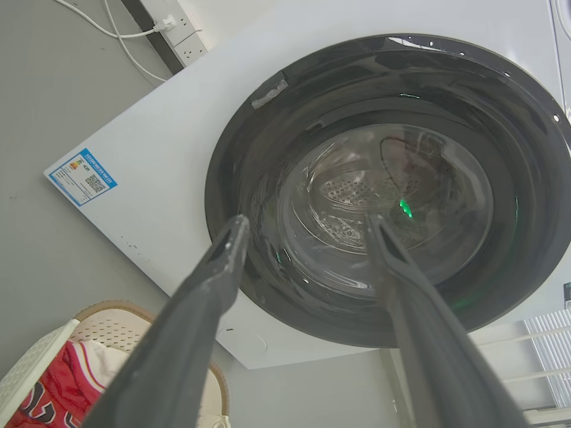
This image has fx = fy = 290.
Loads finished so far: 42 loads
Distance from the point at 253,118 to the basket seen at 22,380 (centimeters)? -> approx. 37.2 cm
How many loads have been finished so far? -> 42 loads
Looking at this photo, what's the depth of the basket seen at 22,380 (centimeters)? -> approx. 31.9 cm
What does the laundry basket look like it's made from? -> Plastic, it seems.
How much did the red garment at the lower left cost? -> The photo can't tell me that.
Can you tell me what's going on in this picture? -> Two grey gripper fingers reach toward the round, dark-rimmed door of a white front-loading washing machine, with a laundry basket holding red and white clothing at the lower left.
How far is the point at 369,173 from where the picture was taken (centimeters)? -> approx. 45.0 cm
